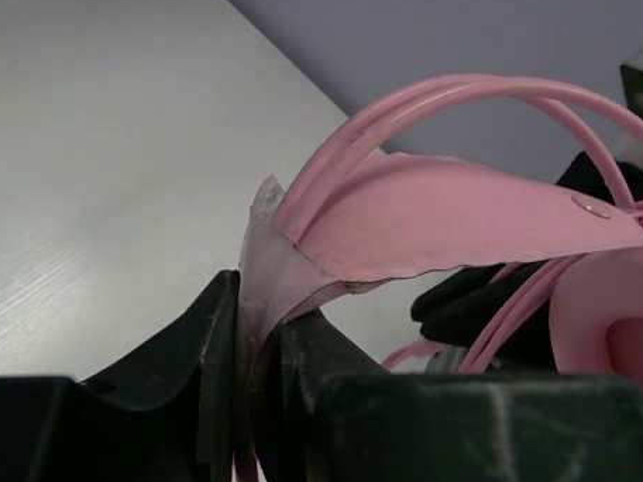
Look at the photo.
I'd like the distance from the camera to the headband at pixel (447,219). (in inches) 5.2 in.
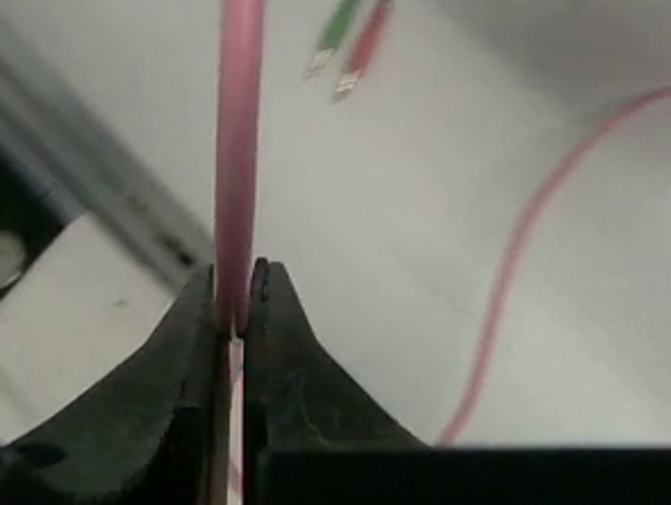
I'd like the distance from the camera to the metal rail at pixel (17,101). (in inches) 17.8 in.
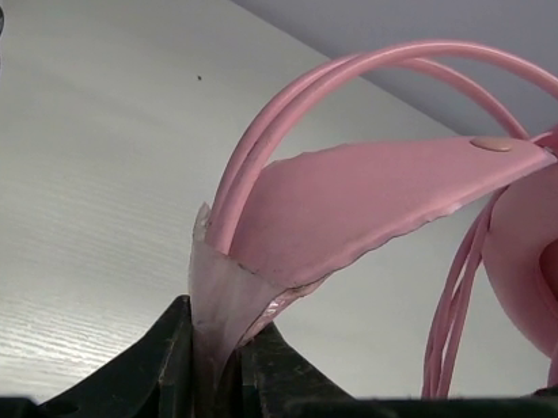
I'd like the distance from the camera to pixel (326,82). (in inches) 6.3 in.
